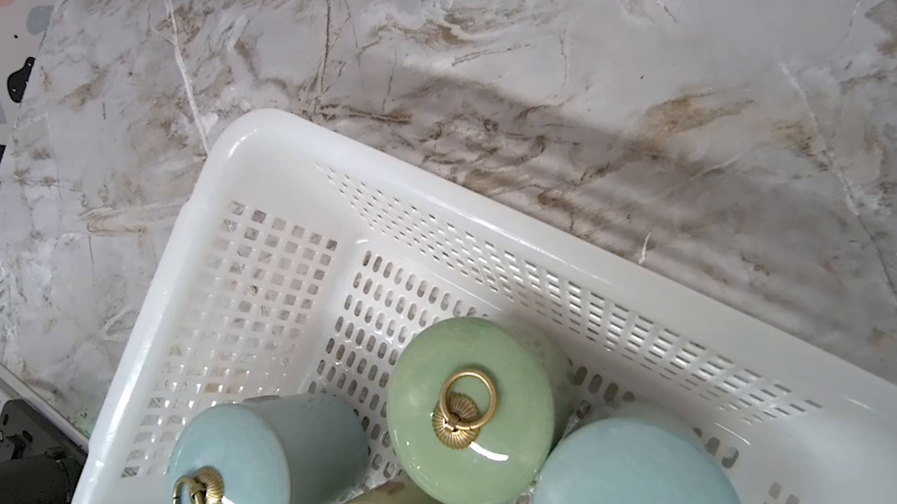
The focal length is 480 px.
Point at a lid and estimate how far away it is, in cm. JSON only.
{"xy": [481, 474], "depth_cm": 20.4}
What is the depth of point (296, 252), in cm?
30.4
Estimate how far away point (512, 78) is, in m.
0.312
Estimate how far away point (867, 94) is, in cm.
24.8
